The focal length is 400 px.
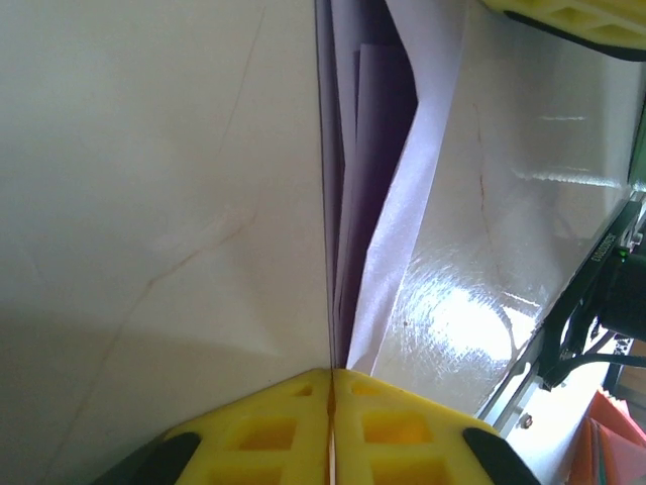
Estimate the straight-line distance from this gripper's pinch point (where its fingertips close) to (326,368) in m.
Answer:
0.005

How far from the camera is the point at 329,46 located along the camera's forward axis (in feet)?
0.224

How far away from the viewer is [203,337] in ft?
0.218

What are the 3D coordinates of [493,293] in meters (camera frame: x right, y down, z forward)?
(0.070, 0.021, 0.162)

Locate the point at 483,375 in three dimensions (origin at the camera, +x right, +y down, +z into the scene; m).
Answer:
(0.075, 0.062, 0.185)

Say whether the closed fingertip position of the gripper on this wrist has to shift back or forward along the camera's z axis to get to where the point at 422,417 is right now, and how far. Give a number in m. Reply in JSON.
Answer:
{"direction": "back", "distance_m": 0.025}

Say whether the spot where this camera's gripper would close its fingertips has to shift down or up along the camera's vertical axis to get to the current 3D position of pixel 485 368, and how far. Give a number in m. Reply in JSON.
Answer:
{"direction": "down", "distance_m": 0.024}

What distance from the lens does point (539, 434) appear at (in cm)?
33.6

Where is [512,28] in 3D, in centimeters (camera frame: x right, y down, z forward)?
(5.4, -6.1, 11.3)

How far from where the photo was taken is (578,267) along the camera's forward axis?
0.895 feet

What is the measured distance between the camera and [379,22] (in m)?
0.075

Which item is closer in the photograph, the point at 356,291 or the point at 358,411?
the point at 358,411

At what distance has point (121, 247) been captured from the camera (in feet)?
0.173

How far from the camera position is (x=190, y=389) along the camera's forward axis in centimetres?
6.7

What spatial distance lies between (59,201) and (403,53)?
0.069m

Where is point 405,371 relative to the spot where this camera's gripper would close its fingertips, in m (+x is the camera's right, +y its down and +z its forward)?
(0.024, 0.006, 0.031)

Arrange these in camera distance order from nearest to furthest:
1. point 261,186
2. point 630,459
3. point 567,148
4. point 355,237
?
point 261,186 < point 355,237 < point 567,148 < point 630,459

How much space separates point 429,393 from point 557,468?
1.692ft

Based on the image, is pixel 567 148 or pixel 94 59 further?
pixel 567 148

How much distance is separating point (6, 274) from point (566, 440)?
619mm

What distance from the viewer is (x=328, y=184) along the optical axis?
77mm

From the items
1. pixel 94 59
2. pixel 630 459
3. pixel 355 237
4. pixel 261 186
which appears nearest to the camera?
pixel 94 59

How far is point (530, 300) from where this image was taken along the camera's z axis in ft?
0.678

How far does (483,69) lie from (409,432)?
0.094m

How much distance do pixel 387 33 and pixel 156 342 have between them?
70 millimetres

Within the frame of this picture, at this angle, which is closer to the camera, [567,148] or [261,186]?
[261,186]

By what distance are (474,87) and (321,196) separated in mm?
61
